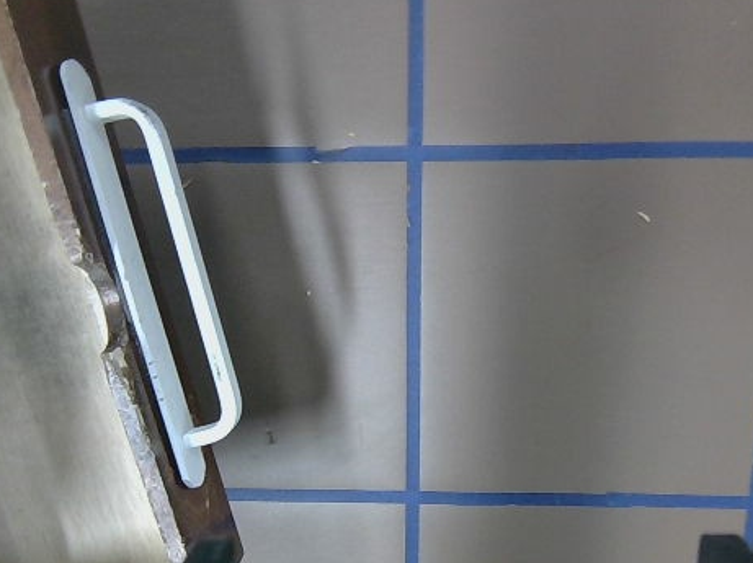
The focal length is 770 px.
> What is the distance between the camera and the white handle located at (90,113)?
approximately 339 mm
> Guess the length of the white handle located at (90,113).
approximately 161 mm
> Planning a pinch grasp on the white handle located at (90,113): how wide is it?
approximately 37 mm
